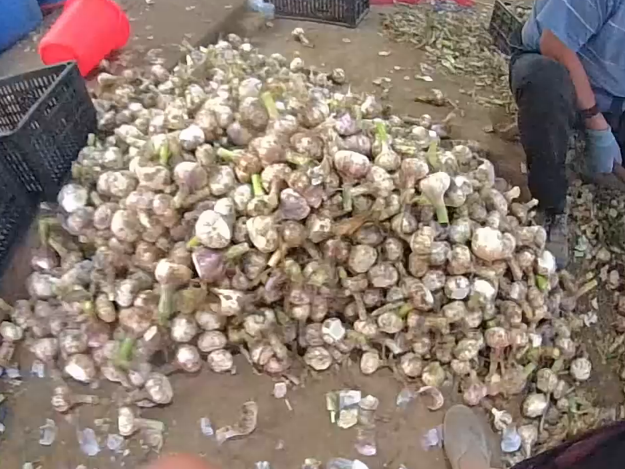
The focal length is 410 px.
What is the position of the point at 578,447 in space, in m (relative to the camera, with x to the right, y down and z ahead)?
(0.348, 0.245, 0.387)

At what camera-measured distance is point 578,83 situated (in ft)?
2.716

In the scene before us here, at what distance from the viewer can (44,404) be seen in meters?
0.669

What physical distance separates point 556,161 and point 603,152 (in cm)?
23.2

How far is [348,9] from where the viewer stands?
1555 millimetres

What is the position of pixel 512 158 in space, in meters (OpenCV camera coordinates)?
(0.690, -0.277, 1.290)

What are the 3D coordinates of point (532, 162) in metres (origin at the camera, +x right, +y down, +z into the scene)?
(0.559, -0.196, 0.931)

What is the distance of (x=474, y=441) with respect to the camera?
639 mm

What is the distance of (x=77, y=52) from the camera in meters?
1.160

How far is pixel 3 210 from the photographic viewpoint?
71.2 centimetres

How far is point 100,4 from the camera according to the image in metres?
1.117

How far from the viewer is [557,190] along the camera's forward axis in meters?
0.887

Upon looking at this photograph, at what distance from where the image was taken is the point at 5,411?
643 millimetres
